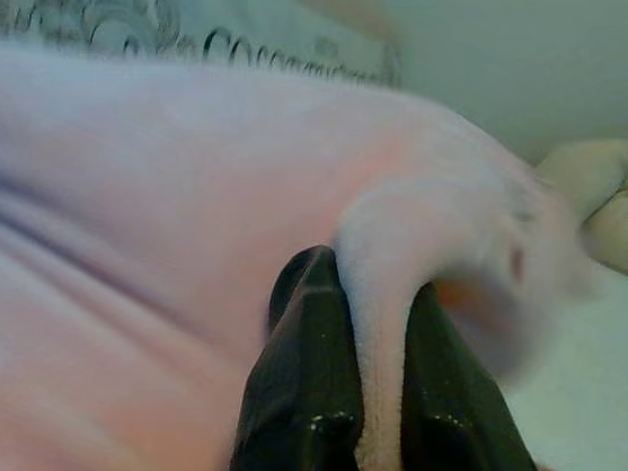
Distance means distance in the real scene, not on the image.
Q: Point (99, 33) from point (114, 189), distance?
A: ~30.2 centimetres
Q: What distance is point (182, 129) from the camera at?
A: I'd estimate 13.0 centimetres.
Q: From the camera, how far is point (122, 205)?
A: 11.7 centimetres.
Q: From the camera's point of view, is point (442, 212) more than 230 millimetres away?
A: no
